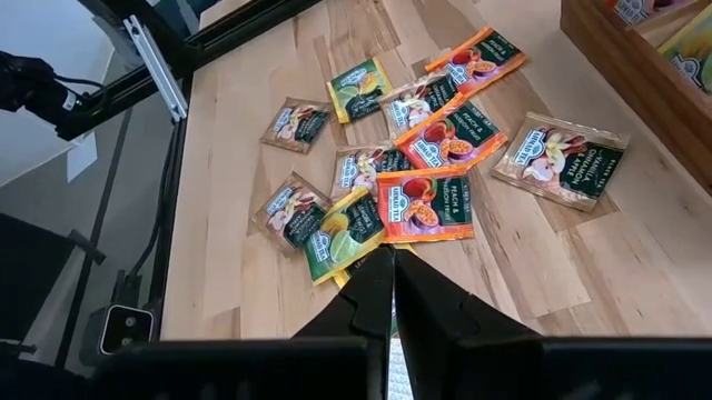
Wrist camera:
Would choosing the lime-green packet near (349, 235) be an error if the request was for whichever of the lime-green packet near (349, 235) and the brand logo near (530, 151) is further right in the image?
Yes.
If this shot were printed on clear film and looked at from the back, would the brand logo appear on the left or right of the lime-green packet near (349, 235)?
Left.
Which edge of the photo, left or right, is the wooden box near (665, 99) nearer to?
Right.
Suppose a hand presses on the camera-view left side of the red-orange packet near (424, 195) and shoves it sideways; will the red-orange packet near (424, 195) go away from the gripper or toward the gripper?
Away from the gripper.
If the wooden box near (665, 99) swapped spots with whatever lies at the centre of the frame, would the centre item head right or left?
Right.
